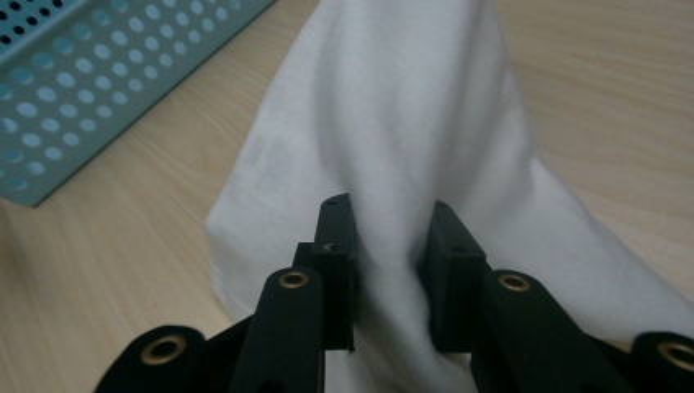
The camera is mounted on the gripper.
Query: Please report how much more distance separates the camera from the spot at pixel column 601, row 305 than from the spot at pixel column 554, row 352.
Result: 6.3 cm
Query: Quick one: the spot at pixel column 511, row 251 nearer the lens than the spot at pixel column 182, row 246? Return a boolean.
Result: true
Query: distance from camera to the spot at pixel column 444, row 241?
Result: 7.2 cm
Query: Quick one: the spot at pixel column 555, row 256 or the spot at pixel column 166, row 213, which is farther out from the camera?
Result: the spot at pixel column 166, row 213
